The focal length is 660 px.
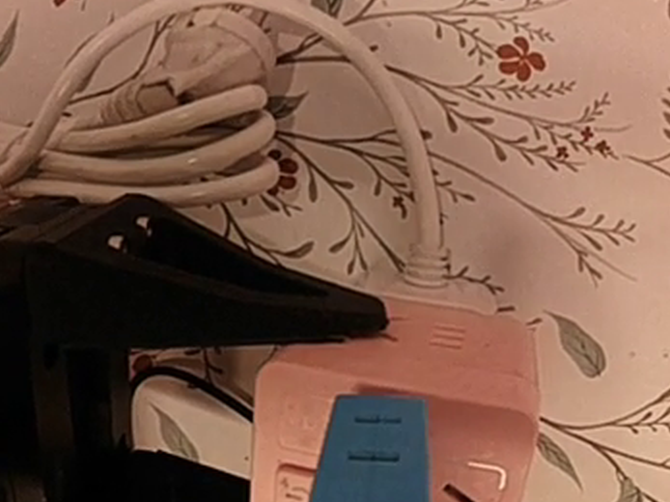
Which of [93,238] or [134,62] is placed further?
[134,62]

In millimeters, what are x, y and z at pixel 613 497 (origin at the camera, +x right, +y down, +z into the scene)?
(99, 85, 208)

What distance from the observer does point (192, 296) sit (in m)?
0.13

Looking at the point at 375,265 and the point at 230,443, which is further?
the point at 230,443

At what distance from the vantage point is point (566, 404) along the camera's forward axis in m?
0.21

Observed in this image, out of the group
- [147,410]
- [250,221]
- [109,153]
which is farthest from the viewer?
[147,410]

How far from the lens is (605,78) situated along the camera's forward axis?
0.19 metres

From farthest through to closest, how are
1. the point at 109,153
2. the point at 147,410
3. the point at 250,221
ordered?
1. the point at 147,410
2. the point at 250,221
3. the point at 109,153

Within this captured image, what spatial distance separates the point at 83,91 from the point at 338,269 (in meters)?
0.12

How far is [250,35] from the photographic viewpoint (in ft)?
0.62

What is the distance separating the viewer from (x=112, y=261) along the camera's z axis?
129mm

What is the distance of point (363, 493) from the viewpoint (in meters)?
0.09

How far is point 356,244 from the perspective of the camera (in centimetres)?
21.9

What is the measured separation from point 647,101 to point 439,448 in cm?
13.2

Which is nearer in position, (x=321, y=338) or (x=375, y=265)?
(x=321, y=338)

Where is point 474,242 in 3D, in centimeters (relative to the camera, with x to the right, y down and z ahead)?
(4.4, -0.3, 20.9)

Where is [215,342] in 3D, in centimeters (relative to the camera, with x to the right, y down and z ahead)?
(-2.6, 1.9, 13.8)

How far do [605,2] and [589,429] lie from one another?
141mm

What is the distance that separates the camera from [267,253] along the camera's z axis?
0.743 ft

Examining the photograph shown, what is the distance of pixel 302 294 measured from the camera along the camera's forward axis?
16.1 centimetres

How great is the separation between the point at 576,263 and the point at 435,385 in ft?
0.31

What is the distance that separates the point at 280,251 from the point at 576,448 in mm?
123

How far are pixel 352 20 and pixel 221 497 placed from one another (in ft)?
0.51
